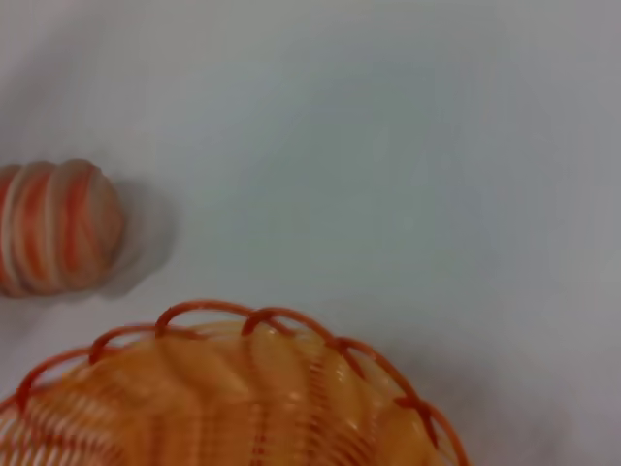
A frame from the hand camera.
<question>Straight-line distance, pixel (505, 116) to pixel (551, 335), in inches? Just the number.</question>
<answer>3.8</answer>
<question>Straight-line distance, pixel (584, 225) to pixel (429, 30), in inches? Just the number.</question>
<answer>4.8</answer>
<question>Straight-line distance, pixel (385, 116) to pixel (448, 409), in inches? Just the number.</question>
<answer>5.3</answer>
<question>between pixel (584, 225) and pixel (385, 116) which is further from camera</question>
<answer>pixel (385, 116)</answer>
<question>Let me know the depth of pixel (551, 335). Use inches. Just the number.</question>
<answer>8.6</answer>
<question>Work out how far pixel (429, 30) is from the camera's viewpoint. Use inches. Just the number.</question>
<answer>11.3</answer>
